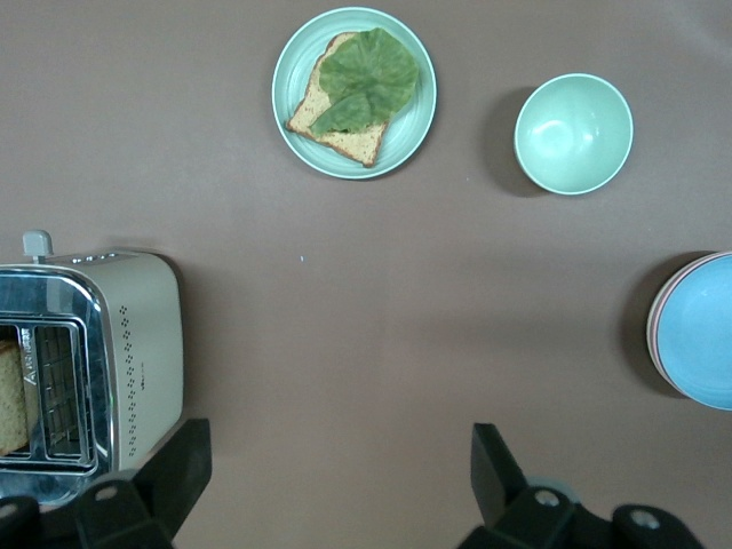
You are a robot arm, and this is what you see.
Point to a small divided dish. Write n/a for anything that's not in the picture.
n/a
does the camera sit more than 30 cm from the spot at (532,305)
Write 1 for yes and 0 for no.
1
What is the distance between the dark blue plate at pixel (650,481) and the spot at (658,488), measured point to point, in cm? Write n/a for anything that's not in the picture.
n/a
The spot at (65,283) or the blue dish at pixel (701,332), farther from camera? Write n/a for anything that's not in the picture.
The blue dish at pixel (701,332) is the farther one.
